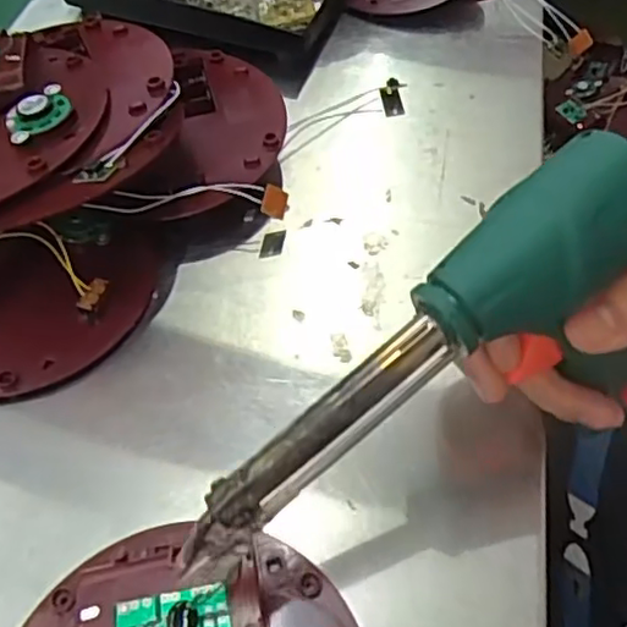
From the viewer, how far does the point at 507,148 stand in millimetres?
403

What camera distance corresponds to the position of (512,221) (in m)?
0.23

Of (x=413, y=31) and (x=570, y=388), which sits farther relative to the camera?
(x=413, y=31)

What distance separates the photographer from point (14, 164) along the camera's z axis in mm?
307

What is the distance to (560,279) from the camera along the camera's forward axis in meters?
0.23

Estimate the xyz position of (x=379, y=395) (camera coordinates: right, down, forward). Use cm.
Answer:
(2.0, 2.4, 22.6)

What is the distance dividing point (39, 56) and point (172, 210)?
0.337ft

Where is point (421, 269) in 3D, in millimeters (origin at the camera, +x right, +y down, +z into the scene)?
(53, -22, 361)

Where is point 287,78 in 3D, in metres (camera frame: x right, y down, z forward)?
(-0.016, -0.147, 0.448)

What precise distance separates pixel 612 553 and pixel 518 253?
295mm

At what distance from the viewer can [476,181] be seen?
0.39 meters

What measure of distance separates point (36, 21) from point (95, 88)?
0.626 feet

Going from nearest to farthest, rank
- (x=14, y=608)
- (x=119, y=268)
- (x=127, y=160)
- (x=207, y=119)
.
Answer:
(x=14, y=608) < (x=127, y=160) < (x=119, y=268) < (x=207, y=119)

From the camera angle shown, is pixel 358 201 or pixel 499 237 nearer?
pixel 499 237

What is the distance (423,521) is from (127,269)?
0.605 feet

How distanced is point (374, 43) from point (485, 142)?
112 mm

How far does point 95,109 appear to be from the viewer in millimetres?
328

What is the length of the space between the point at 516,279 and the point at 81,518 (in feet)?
0.61

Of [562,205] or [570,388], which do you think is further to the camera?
[570,388]

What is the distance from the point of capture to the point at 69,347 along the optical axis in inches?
12.91

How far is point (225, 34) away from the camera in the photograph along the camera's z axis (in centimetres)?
44.2

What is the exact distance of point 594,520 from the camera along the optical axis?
0.45 metres

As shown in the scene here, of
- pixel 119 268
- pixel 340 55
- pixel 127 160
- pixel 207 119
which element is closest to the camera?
pixel 127 160
